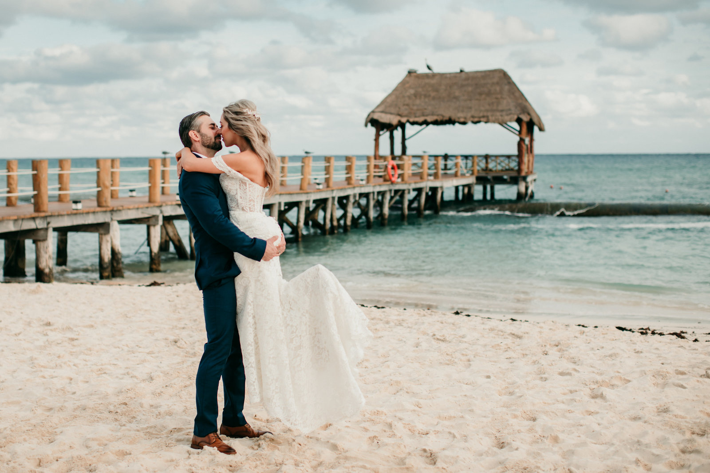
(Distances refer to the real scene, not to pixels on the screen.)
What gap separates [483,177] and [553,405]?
23271 mm

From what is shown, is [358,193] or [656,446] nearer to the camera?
[656,446]

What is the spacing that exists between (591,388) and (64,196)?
32.9 ft

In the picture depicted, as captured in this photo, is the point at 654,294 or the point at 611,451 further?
the point at 654,294

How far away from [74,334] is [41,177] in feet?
15.3

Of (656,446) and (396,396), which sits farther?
(396,396)

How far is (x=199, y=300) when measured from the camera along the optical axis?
7672 millimetres

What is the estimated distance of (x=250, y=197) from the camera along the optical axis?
286cm

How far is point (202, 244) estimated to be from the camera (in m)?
2.80

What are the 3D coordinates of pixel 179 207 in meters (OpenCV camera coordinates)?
(-3.63, -0.61, 12.12)

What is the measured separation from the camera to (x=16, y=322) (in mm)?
6031

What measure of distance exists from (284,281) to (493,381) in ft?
7.19

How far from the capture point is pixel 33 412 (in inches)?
140

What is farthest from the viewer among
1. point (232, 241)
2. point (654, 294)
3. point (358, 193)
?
point (358, 193)

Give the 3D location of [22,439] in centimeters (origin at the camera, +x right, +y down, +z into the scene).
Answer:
(-176, 108, 311)

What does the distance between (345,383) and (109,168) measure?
28.9ft

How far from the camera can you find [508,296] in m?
9.39

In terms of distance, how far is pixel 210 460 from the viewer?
2.87 meters

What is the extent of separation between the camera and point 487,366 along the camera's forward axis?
4.84 m

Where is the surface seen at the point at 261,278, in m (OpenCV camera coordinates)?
(-0.46, 0.20, 2.84)

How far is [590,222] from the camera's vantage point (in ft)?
70.1

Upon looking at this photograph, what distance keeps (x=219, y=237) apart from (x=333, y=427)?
1.41m

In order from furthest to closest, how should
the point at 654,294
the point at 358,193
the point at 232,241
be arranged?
1. the point at 358,193
2. the point at 654,294
3. the point at 232,241
